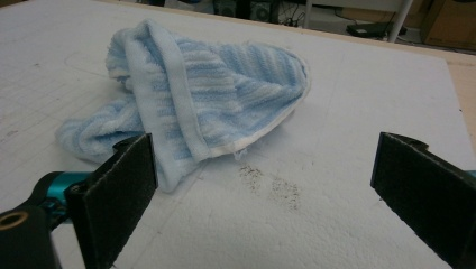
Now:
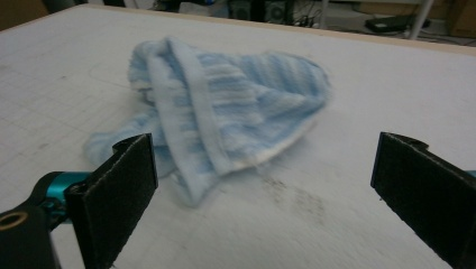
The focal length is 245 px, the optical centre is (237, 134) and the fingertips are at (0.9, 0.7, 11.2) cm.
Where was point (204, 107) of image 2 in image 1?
[182, 92]
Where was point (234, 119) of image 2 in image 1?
[212, 106]
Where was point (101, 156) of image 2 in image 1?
[74, 139]
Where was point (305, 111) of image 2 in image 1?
[283, 101]
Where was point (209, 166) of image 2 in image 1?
[186, 152]
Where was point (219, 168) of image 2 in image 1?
[197, 155]
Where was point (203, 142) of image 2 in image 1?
[181, 128]
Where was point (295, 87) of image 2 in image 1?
[274, 77]
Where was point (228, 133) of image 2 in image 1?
[206, 120]
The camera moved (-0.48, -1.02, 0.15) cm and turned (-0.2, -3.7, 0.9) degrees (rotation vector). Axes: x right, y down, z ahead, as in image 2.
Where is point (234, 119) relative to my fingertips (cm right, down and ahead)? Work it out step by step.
In image 1: (212, 106)
Lens distortion: small
With the camera's turn undone = (212, 106) rotated by (0.2, 3.7, -0.9) degrees = (227, 106)
Shift in y = 106 - 119 = -13 px
Pixels from centre = 106 - 134 = -28 px
Depth = (focal length × move down - pixels from centre × move ahead) / shift = (245 × (-1.02) - (-28) × 0.15) / (-13) = (-249.9 - (-4.2)) / (-13) = -245.7 / (-13) = 18.9 cm
Right of the camera = (x - centre x) × depth / focal length = (234 - 237) × 18.9 / 245 = -0.2 cm
Down from the camera = (y - centre y) × depth / focal length = (119 - 134) × 18.9 / 245 = -1.2 cm
Offset = (right, down, depth) - fingertips = (-0.2, -1.2, 18.9) - (0.9, 0.7, 11.2) = (-1.1, -1.9, 7.7) cm
Would closing now pinch that exact spot? no
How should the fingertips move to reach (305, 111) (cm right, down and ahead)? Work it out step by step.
In image 1: (283, 101)
Lens distortion: small
With the camera's turn undone = (283, 101) rotated by (0.2, 3.7, -0.9) degrees = (299, 99)
Shift in y = 99 - 111 = -12 px
Pixels from centre = 99 - 134 = -35 px
Depth = (focal length × move down - pixels from centre × move ahead) / shift = (245 × (-1.02) - (-35) × 0.15) / (-12) = (-249.9 - (-5.25)) / (-12) = -244.65 / (-12) = 20.4 cm
Right of the camera = (x - centre x) × depth / focal length = (305 - 237) × 20.4 / 245 = 5.7 cm
Down from the camera = (y - centre y) × depth / focal length = (111 - 134) × 20.4 / 245 = -1.9 cm
Offset = (right, down, depth) - fingertips = (5.7, -1.9, 20.4) - (0.9, 0.7, 11.2) = (4.8, -2.6, 9.2) cm
Would closing now pinch that exact spot? no
